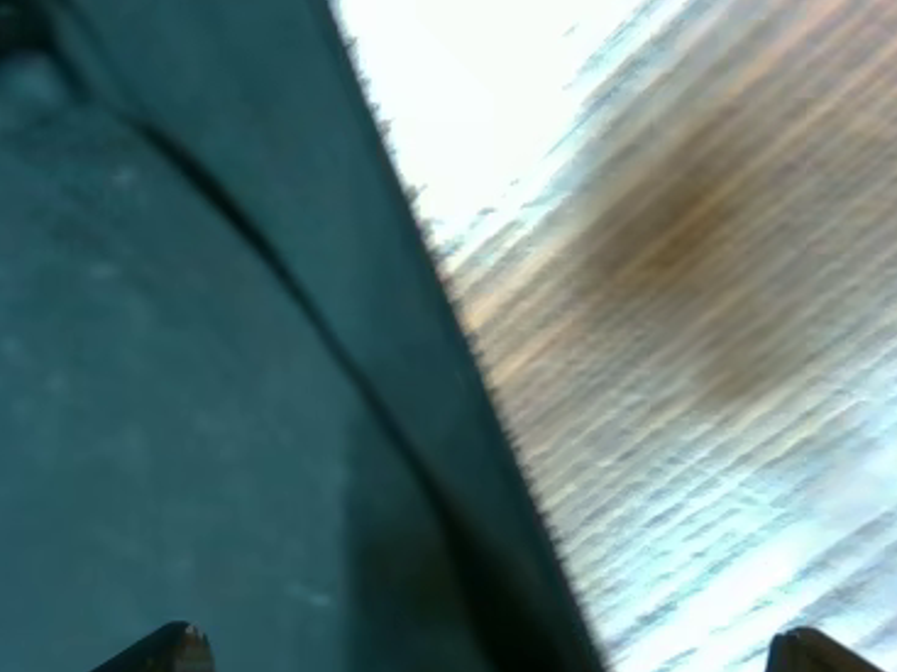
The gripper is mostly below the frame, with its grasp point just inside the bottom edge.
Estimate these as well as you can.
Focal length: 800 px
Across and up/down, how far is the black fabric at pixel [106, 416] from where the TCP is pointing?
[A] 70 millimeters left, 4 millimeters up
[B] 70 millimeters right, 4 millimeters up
A
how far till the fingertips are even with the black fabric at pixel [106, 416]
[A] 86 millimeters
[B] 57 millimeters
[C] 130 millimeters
B
